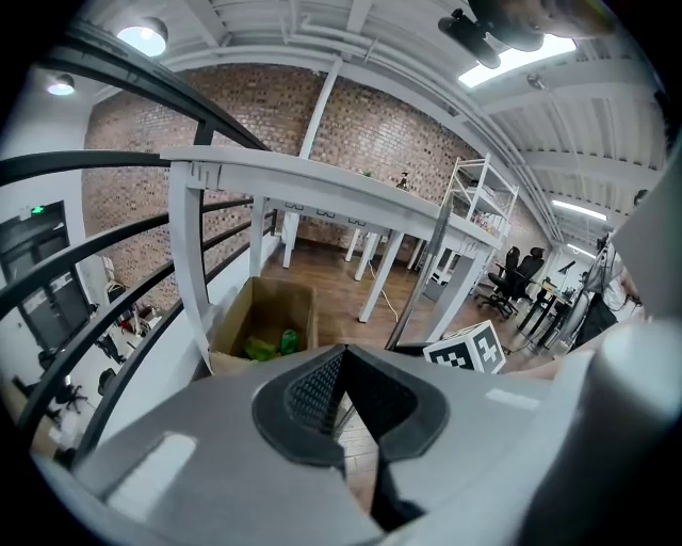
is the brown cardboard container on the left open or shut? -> open at the top
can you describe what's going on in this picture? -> it's a fisheye view from a gripper in a big indoor workspace with brick walls and white pipes along the ceiling. a long white table runs across the middle, with a cardboard box holding some green items near its left end and a black and white marker cube to the right. there are dark railings on the left, and office chairs and desks off to the right.
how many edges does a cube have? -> twelve edges
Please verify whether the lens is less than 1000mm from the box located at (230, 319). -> yes
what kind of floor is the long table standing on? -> a brown wood-look floor
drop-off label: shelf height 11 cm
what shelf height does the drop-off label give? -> the label gives a shelf height of 11 cm.
